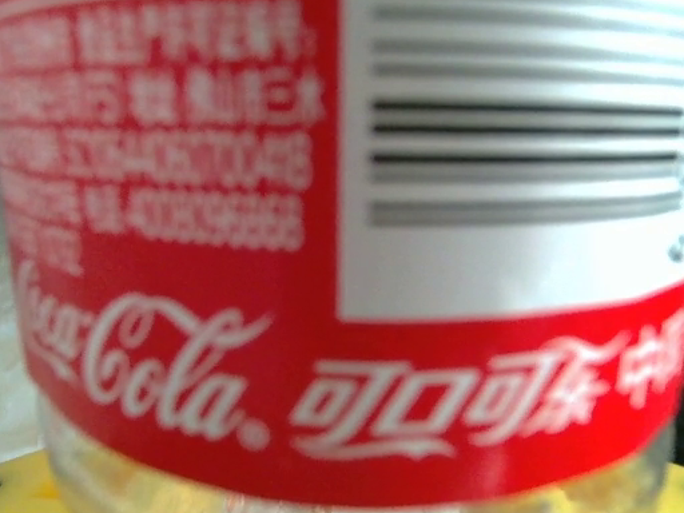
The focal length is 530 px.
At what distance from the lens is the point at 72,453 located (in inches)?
2.84

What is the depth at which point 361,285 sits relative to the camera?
0.057 m

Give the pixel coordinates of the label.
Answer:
(348, 181)

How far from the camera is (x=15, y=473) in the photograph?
66 mm

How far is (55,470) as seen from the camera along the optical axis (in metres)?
0.068

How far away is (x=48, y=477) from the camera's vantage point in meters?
0.067
